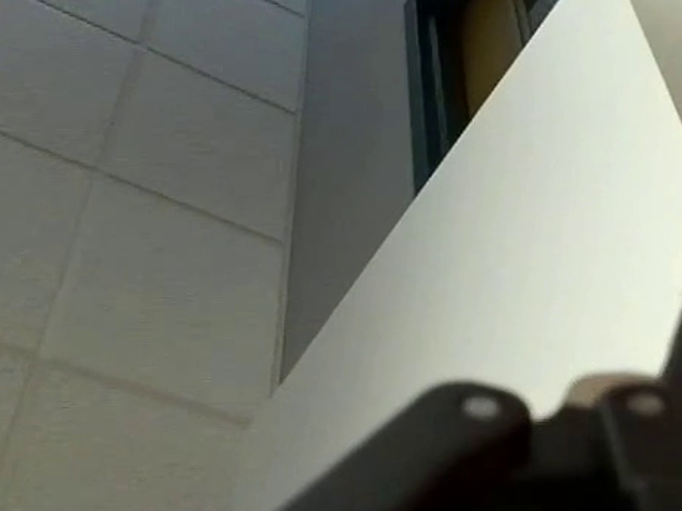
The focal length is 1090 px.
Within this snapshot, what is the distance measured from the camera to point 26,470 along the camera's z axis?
5.143 feet

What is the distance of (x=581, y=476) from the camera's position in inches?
4.86

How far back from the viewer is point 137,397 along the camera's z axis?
1.755 meters

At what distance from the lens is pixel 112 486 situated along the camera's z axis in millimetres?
1606

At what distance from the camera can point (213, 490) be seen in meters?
1.681
